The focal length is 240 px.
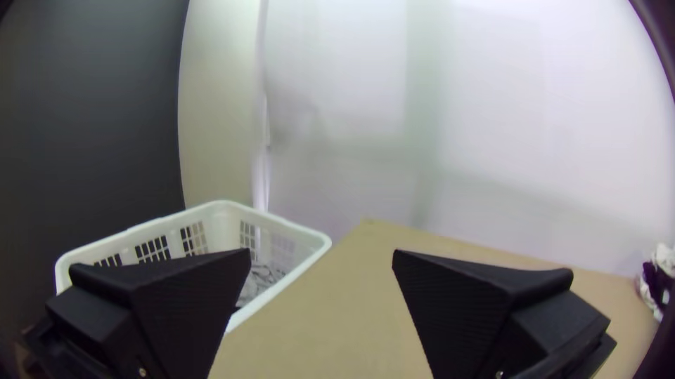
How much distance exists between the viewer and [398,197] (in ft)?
2.147

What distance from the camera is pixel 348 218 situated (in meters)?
0.737

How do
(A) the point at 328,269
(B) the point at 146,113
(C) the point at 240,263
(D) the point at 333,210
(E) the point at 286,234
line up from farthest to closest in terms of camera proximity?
(B) the point at 146,113, (D) the point at 333,210, (E) the point at 286,234, (A) the point at 328,269, (C) the point at 240,263

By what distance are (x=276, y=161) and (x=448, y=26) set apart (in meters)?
0.677

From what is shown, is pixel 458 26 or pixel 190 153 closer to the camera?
pixel 458 26

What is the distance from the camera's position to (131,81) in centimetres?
74.0

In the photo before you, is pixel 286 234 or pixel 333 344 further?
pixel 286 234

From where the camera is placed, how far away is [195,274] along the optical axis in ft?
0.207

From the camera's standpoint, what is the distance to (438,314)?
0.068 meters

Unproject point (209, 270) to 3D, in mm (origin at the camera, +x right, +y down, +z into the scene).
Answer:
(-36, 25, 71)

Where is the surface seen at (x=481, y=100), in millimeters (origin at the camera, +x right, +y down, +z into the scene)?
(400, -233, 475)

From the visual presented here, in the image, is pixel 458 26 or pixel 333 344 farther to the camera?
pixel 458 26

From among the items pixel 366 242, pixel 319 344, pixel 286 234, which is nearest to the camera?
pixel 319 344

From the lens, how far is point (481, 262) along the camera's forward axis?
0.411 meters

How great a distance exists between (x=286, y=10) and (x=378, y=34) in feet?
1.097

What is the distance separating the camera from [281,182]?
81.7 cm

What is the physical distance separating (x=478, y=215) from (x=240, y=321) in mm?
605

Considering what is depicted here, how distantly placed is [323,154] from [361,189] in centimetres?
15.3

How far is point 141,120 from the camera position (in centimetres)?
84.7

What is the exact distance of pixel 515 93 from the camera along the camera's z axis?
418mm

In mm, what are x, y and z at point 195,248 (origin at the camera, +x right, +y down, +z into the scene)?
(-369, 159, 634)

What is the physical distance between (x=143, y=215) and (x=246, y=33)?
92.8 cm

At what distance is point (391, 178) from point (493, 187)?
29.0cm
